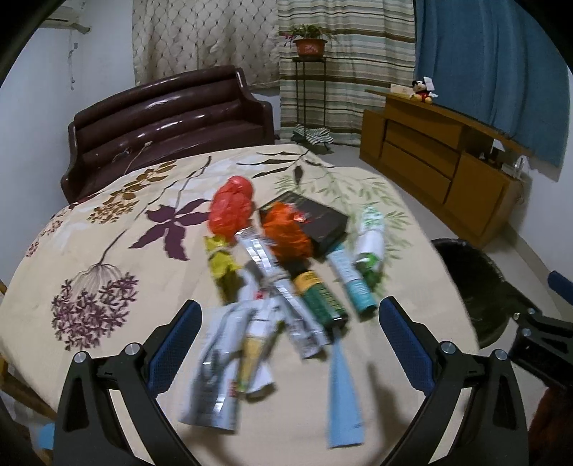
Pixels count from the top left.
Out of the surface at 262,84 and the table located at 118,258, which is closer in?
The table located at 118,258, by the look of it.

Out of the surface at 121,184 and the surface at 166,190, which is closer in?
The surface at 166,190, by the look of it.

Out of the surface at 192,316 and the surface at 362,149, which is closer in?
The surface at 192,316, by the look of it.

Depth of the surface at 229,86 from the viewer? Round it.
It's 179 cm away.

Next, the distance between the table located at 118,258 and the surface at 121,184. Round it.
35 cm or so.

What is the distance between the camera and the surface at 173,118? Round it.
I'd say 165 cm.

